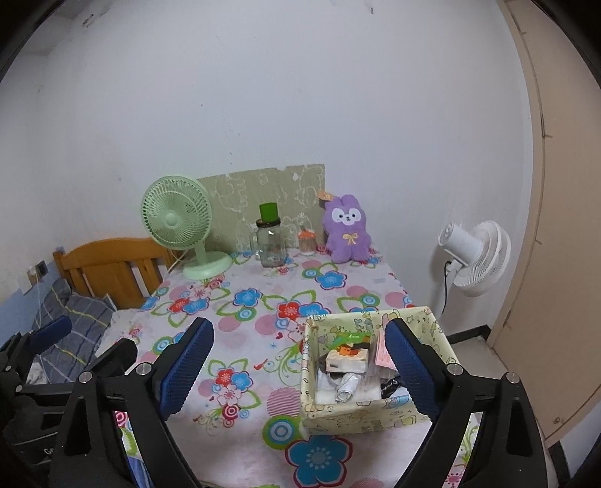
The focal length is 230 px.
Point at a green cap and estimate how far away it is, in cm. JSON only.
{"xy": [268, 210], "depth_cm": 63.2}
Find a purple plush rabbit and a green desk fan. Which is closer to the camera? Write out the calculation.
Purple plush rabbit: at (349, 241), depth ≈ 65.9 cm
Green desk fan: at (176, 205), depth ≈ 52.0 cm
Comparison: 52.0 < 65.9
Answer: green desk fan
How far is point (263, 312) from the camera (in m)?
0.503
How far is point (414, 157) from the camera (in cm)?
68.0
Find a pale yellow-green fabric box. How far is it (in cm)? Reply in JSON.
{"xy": [337, 419], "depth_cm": 20.1}
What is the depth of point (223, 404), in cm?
29.3
